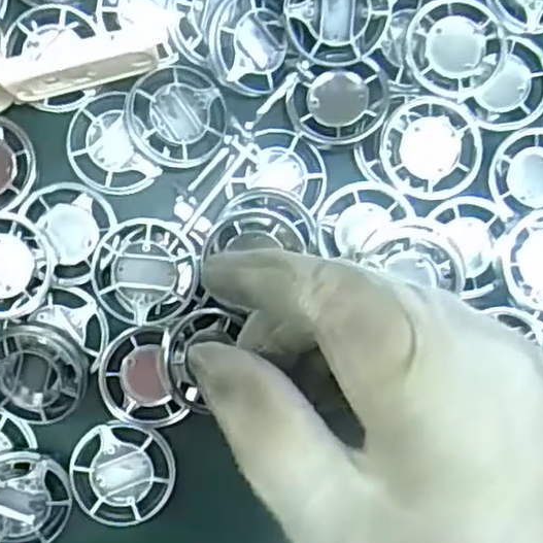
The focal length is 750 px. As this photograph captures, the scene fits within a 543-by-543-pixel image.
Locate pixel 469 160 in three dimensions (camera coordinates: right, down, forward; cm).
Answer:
(7.4, -4.2, 28.7)

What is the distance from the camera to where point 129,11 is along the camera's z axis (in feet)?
0.93

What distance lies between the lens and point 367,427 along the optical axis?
18.9cm

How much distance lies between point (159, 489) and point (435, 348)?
5.67 inches

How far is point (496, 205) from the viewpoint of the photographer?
29.3 cm

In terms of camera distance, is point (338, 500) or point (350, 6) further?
point (350, 6)

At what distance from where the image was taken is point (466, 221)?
0.29 meters

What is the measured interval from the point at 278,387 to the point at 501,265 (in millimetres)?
130

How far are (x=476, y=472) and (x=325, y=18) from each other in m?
0.18

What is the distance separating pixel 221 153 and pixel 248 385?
0.12 metres

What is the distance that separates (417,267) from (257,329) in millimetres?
80

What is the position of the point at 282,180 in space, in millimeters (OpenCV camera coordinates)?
(4, -35, 290)

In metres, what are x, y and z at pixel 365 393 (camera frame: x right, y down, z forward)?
(0.023, 0.030, 0.184)

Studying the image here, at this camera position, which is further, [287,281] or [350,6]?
[350,6]

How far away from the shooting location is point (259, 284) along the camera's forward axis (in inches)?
7.83

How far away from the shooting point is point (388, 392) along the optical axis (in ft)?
0.59

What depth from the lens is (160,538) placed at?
28.6cm

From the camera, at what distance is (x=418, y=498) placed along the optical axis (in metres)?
0.18

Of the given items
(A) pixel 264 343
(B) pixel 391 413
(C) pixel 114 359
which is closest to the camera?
(B) pixel 391 413

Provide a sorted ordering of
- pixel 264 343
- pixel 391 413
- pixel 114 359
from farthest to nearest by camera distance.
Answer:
pixel 114 359 > pixel 264 343 > pixel 391 413

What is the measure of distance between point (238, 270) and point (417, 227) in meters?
0.11

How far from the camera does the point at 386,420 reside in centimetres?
18.1
